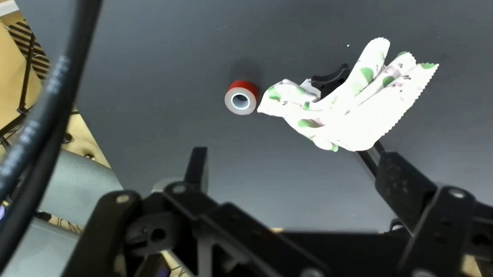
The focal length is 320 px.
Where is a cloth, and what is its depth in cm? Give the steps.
Location: (345, 120)
Opposite edges: (294, 128), (437, 64)
Apparent size = sqrt((437 - 294)**2 + (128 - 64)**2) = 157 px
Physical size ~ 12.0 cm
Distance from the camera = focal length * physical size / apparent size = 320 * 12.0 / 157 = 24.5 cm
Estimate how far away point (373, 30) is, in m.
0.430
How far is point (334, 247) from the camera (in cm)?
8.9
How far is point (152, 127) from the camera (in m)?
0.624
